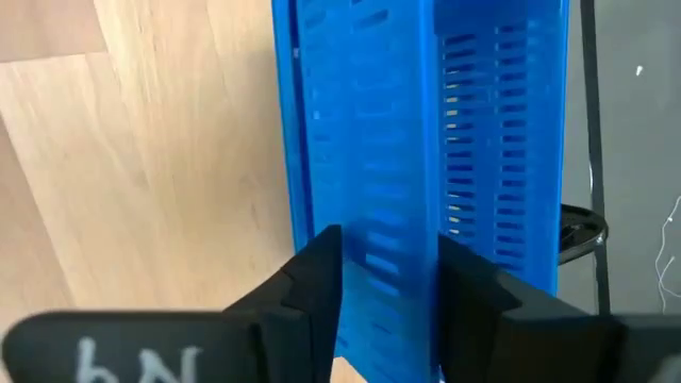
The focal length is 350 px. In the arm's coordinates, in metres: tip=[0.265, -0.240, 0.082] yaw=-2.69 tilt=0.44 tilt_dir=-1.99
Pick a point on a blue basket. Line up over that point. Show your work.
Blue basket: pixel (421, 80)
Where the gripper would land: (372, 250)
Gap right in the picture ≈ -0.005 m, after correcting for the viewing angle (in raw pixels, the point is right of the landing spot)
Gap up in the picture ≈ 0.045 m
Picture right, in the arm's axes = (cos(yaw), sin(yaw)) = (cos(-2.69), sin(-2.69)) = (-0.900, -0.436)
Picture up, in the arm's axes = (-sin(yaw), cos(yaw)) = (0.436, -0.900)
Move = gap right * picture right + gap up * picture up = -0.005 * (-0.900, -0.436) + 0.045 * (0.436, -0.900) = (0.024, -0.038) m
New position = tip + move = (0.265, -0.240) + (0.024, -0.038) = (0.289, -0.278) m
Length of the move = sqrt(0.024^2 + (-0.038)^2) = 0.045 m
Lined up already (within 0.02 m)? 0.045 >= 0.02, so no
